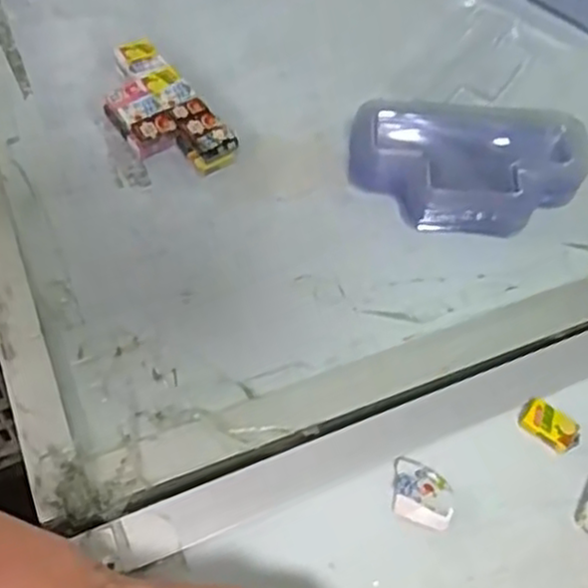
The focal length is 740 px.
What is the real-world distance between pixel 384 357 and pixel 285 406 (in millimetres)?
63

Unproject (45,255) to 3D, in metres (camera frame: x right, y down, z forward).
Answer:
(-0.146, -0.022, 0.427)

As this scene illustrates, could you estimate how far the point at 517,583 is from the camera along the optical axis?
0.351 m

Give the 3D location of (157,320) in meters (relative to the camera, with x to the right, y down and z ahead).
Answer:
(-0.076, 0.015, 0.412)

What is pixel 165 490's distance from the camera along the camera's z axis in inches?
14.24

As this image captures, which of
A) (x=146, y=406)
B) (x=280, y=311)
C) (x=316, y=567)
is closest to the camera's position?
(x=316, y=567)

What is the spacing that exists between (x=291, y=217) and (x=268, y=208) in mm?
16

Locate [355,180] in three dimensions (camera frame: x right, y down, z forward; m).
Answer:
(0.039, -0.072, 0.471)

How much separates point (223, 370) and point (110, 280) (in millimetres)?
89

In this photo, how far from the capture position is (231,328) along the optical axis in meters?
0.412

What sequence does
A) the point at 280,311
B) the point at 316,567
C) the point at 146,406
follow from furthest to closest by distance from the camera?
the point at 280,311 > the point at 146,406 > the point at 316,567

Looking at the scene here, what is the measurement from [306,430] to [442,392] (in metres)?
0.078

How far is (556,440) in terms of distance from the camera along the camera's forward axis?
1.257 ft

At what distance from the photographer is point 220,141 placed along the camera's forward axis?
1.509 ft

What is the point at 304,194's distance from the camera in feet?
1.541

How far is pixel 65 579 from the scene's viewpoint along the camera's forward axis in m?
0.285

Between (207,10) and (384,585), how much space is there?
41.6cm

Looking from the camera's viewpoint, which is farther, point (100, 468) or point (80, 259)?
point (80, 259)

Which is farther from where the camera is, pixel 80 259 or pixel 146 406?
pixel 80 259

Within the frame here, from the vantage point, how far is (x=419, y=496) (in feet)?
1.175

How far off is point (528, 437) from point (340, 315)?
118 mm

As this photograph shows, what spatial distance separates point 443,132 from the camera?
0.455 metres

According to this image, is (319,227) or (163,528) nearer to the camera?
(163,528)
